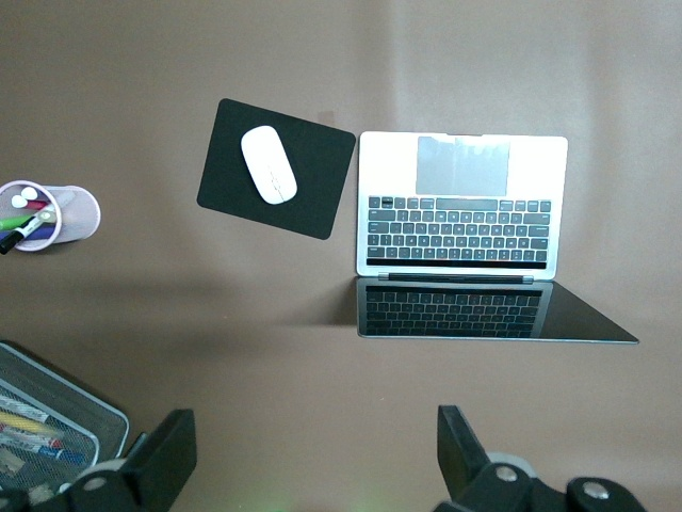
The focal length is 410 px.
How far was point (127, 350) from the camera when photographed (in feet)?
2.143

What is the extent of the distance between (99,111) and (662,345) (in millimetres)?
929

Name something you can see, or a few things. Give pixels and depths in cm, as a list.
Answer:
- pen cup (48,217): 52.6 cm
- silver-grey laptop (458,203): 60.9 cm

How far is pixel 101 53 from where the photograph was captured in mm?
592

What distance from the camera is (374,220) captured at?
614mm

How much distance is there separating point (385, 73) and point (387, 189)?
0.166 m

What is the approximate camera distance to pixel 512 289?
584mm

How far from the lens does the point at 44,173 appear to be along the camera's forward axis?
617 mm

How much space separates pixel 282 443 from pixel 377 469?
0.162 meters

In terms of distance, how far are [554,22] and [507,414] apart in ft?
1.933

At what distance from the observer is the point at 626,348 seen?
0.643 meters

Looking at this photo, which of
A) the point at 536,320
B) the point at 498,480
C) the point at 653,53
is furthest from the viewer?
the point at 653,53

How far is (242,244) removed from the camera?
62.8 cm

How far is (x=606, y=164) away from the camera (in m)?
0.605

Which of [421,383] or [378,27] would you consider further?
[421,383]

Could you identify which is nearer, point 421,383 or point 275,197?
point 275,197

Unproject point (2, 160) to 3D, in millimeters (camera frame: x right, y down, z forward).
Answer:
(-513, -150, 615)

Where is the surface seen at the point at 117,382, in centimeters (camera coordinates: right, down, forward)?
(-36.5, 19.6, 66.1)
